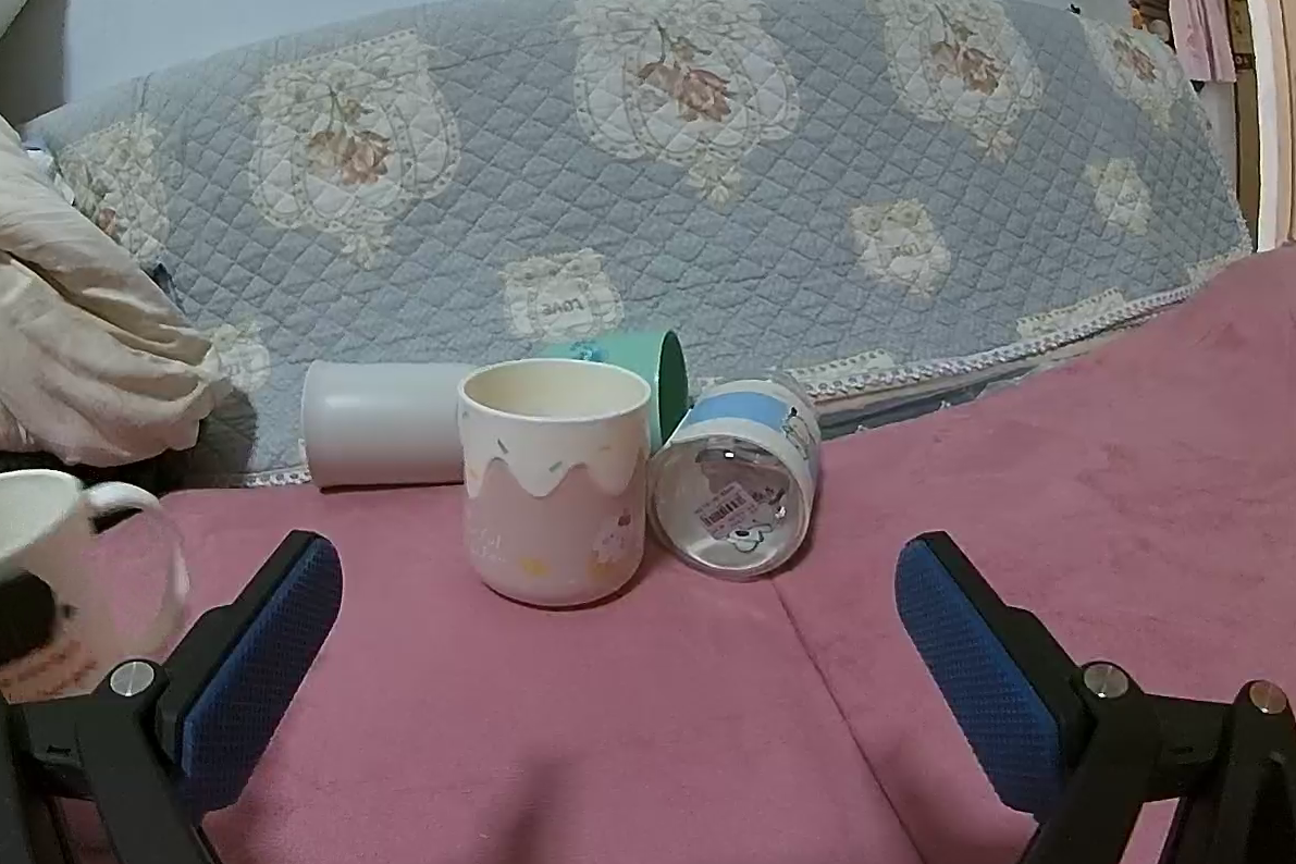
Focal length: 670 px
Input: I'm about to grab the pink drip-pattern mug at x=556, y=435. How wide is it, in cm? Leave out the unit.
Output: 7.4
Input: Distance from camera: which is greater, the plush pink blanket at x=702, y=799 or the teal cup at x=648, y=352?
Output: teal cup
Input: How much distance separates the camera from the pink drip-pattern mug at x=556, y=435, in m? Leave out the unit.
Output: 0.248
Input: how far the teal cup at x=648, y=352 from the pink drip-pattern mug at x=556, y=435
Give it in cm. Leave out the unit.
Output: 13.7
